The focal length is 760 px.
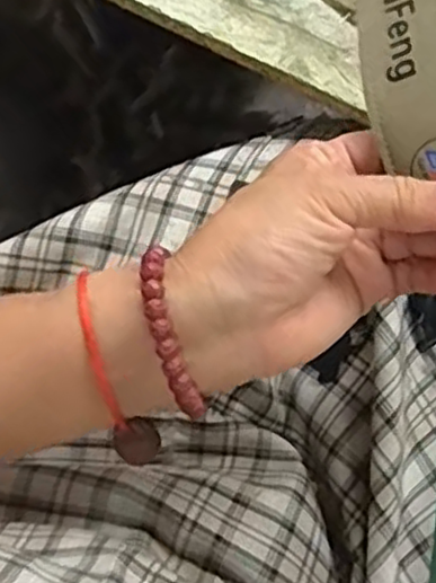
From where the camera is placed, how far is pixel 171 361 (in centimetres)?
26.9

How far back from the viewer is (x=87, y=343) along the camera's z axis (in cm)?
27.8

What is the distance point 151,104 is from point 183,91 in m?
0.04

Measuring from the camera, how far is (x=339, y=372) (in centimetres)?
40.3

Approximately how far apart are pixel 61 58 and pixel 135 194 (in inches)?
20.69

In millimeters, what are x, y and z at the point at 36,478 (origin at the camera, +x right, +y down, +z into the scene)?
(-79, 83, 351)

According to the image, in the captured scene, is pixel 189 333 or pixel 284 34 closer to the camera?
pixel 189 333

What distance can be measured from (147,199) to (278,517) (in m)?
0.17

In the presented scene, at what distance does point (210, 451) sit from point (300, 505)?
0.06m

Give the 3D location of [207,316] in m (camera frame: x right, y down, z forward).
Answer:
(-0.003, 0.009, 0.269)

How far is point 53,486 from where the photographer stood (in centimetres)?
35.0

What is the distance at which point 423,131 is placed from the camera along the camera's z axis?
287mm

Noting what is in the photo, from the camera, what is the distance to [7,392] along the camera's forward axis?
0.28 meters

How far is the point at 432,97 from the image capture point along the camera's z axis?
0.936ft

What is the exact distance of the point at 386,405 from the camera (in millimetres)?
365

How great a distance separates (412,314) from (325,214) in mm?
151

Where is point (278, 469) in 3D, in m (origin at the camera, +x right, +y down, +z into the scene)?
(0.031, 0.089, 0.379)

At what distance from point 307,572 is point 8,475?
0.14m

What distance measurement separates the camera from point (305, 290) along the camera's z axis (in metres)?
0.27
